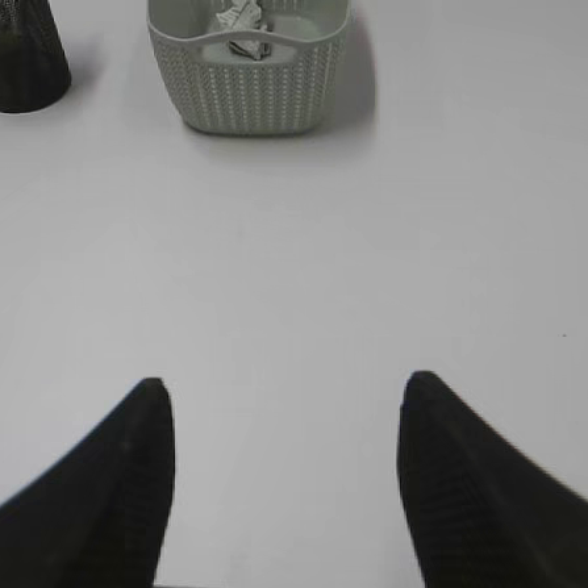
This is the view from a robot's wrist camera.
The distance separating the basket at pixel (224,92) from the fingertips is 0.389 m.
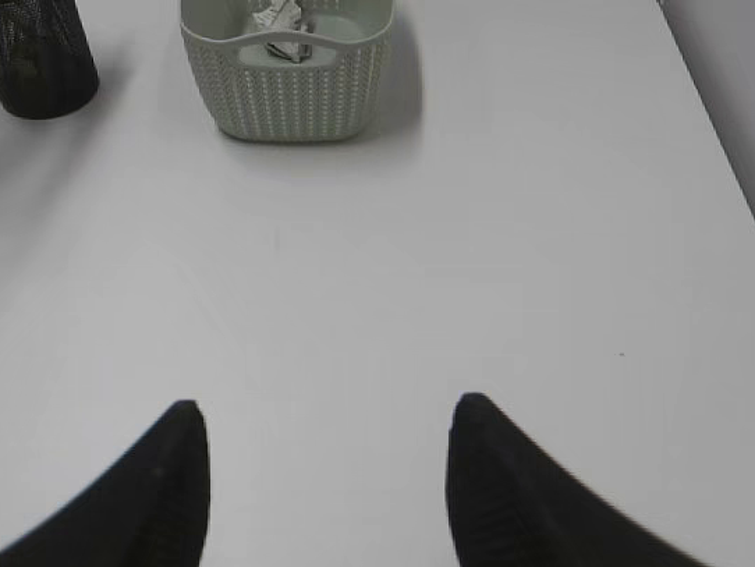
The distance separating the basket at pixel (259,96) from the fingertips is 0.389 m.
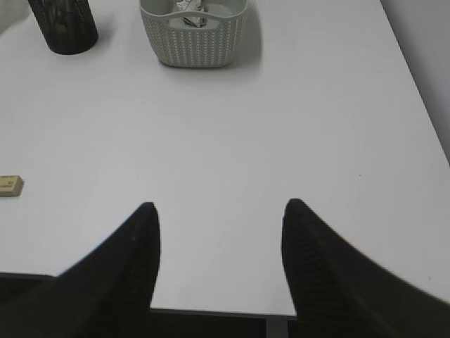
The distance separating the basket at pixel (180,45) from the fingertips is 0.394 m.
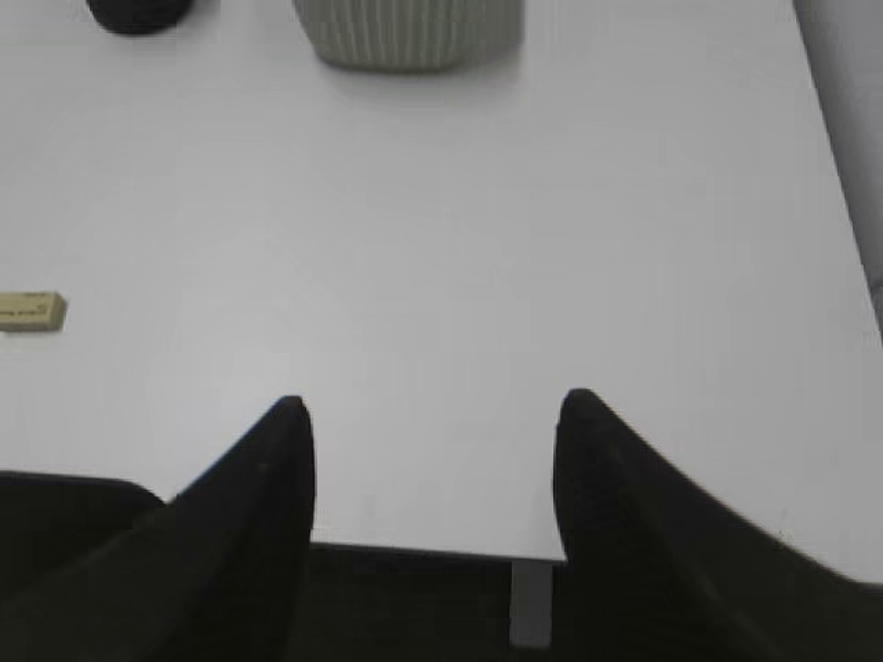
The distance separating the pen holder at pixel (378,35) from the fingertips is 0.406 m.
